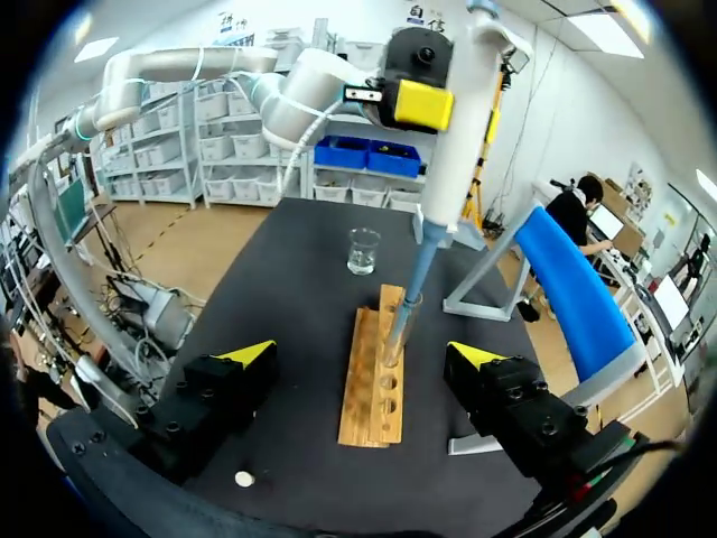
depth of the spot at pixel (x=323, y=63) - 0.247 m
the rack located at (x=375, y=387) depth estimate - 0.247 m
the spot at pixel (x=258, y=210) range from camera - 2.157 m
the spot at pixel (x=244, y=188) depth value - 1.951 m
the spot at pixel (x=278, y=336) range from camera - 0.372 m
depth at the spot at pixel (x=254, y=266) - 0.496 m
greater camera distance (the spot at pixel (x=408, y=113), the spot at pixel (x=294, y=335)) - the spot at pixel (x=294, y=335)
